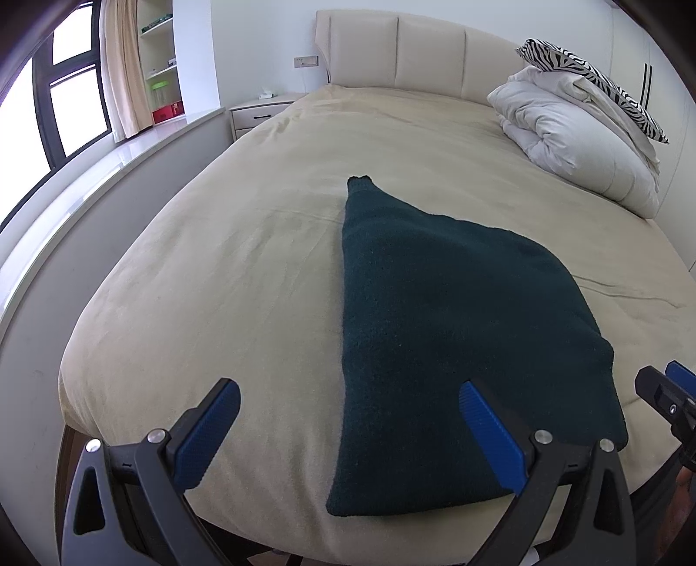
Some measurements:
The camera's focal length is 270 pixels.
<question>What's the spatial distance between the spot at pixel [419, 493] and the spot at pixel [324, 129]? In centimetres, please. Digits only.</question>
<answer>67.3</answer>
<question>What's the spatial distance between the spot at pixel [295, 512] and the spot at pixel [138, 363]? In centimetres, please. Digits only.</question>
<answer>16.4</answer>
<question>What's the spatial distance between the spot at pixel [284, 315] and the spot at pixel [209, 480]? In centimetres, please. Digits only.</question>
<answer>13.2</answer>
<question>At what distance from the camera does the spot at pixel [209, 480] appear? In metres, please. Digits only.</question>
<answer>0.120</answer>
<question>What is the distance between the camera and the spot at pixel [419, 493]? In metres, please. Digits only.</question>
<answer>0.102</answer>
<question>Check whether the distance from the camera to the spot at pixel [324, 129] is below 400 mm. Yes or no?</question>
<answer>No.</answer>
